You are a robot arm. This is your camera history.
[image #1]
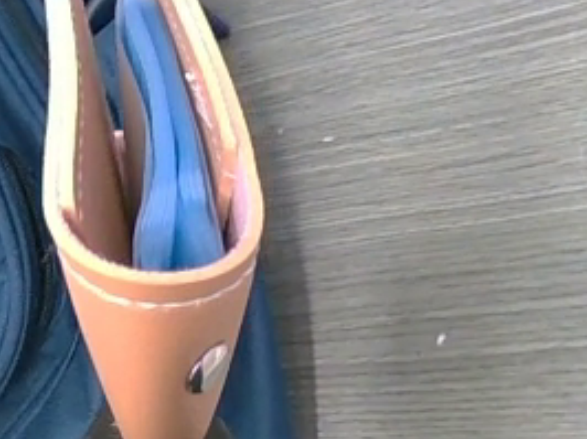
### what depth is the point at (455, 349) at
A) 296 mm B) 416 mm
A

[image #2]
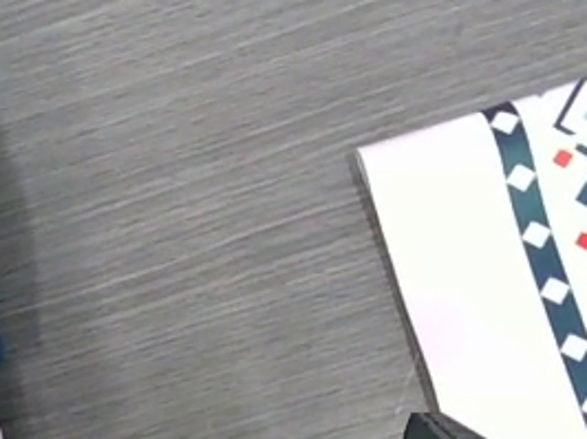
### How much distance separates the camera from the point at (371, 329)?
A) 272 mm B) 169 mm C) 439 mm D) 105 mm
A

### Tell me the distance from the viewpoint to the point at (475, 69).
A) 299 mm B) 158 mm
A

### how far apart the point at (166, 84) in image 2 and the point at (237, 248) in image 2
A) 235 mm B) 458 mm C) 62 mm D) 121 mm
C

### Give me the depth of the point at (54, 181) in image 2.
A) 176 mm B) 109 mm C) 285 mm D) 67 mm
C

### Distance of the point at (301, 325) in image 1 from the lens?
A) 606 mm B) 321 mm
B

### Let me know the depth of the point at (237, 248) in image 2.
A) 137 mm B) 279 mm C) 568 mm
B

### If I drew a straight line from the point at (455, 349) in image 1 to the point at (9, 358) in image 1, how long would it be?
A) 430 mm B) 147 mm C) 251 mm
B

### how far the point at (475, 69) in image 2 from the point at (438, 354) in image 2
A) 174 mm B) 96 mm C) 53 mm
B

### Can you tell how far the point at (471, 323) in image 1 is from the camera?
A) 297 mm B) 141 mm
A

